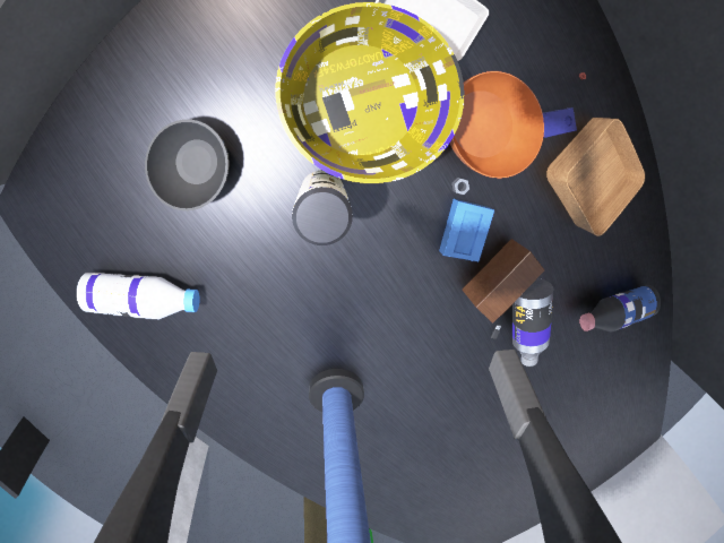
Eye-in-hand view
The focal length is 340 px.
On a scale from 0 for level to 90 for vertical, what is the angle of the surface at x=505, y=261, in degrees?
90
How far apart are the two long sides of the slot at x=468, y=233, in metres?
0.027
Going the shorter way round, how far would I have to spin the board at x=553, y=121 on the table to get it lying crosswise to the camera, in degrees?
18
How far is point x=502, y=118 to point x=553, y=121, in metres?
0.081
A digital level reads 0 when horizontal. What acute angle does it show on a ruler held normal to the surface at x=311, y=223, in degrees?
90
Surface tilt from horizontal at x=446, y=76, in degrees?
85
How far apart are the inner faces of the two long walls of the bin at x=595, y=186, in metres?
0.124
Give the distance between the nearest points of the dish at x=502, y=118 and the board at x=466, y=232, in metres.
0.045
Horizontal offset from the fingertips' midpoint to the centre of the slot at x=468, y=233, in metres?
0.186
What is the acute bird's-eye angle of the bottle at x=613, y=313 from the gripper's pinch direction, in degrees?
8
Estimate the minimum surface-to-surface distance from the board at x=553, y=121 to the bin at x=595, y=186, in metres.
0.012
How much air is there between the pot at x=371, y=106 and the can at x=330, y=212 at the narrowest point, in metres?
0.007
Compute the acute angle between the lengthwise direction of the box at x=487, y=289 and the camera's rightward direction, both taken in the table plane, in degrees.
48
